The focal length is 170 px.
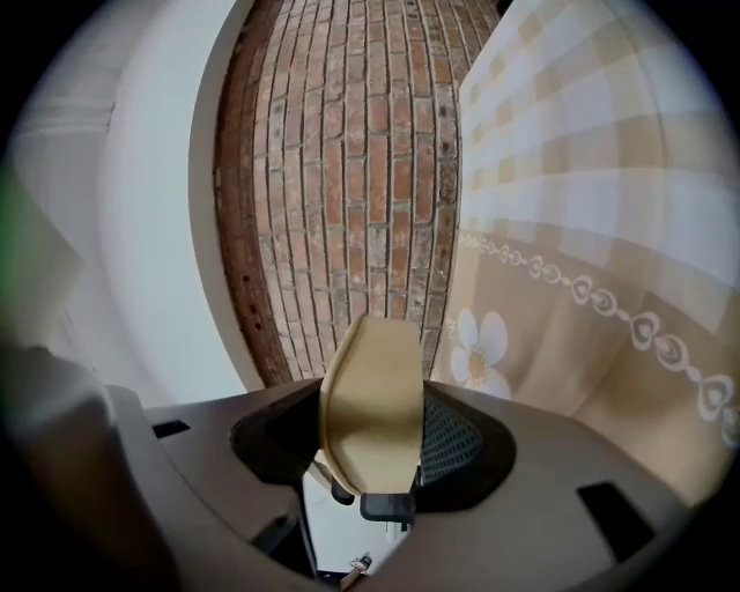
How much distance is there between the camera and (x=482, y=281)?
0.735ft

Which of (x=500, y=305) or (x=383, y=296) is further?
(x=383, y=296)

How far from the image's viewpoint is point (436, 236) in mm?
450

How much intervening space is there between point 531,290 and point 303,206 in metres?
0.533

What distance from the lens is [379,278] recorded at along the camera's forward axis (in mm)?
509

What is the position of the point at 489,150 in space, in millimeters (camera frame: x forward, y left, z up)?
(167, -156, 191)

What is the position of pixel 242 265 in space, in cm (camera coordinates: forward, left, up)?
(53.6, 46.1, 10.3)

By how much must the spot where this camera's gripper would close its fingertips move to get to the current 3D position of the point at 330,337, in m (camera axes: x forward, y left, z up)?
(0.501, 0.143, -0.100)

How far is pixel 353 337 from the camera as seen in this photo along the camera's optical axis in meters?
0.104

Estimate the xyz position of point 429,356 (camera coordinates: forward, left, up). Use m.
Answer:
(0.599, -0.209, -0.227)

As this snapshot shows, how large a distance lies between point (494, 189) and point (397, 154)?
321 millimetres

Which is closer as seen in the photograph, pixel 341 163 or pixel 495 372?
pixel 495 372

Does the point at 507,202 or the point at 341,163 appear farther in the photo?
the point at 341,163

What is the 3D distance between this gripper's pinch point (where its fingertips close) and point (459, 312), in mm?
258

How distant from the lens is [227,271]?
54.9cm

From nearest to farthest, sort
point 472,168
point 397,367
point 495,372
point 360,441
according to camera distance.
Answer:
point 360,441, point 397,367, point 495,372, point 472,168

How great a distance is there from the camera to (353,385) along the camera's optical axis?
8.0 cm

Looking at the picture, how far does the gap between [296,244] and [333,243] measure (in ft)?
0.389

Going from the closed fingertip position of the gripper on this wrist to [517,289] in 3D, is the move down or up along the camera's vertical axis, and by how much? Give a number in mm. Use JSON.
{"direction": "up", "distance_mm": 58}

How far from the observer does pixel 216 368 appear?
22.03 inches

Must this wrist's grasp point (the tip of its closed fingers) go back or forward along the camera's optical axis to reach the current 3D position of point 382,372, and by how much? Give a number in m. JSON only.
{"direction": "back", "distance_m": 0.018}

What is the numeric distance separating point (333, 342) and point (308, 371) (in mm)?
221

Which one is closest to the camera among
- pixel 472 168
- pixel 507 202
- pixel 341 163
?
pixel 507 202

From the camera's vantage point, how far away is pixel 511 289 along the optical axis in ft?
0.529

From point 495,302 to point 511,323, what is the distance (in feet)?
0.129

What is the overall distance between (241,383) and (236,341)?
182 mm

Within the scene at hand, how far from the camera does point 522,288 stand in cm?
14.4
